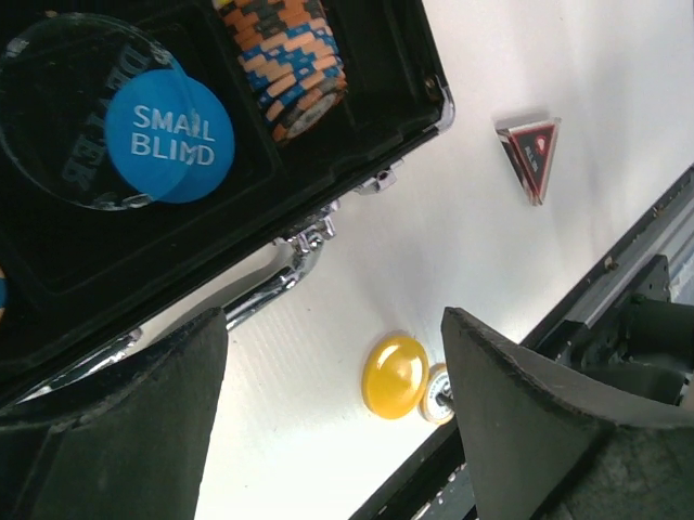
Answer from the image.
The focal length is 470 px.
- In this picture, how far from the camera is the spot at pixel (467,189)?
- around 12.1 in
- What's the z-distance of the spot at pixel (218,159) from the camera?
- around 7.4 in
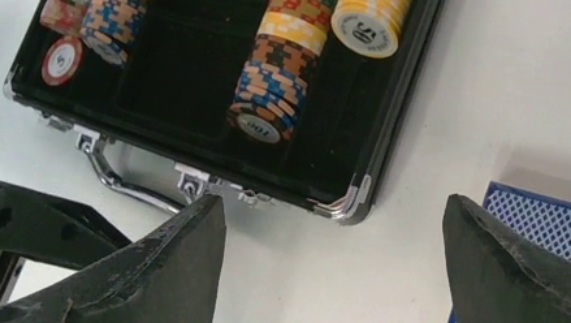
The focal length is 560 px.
- In this picture, how far from the camera is the spot at pixel (487,180)?
- around 11.1 in
- What's the z-distance of the spot at pixel (66,22) from the camera?
- around 16.0 in
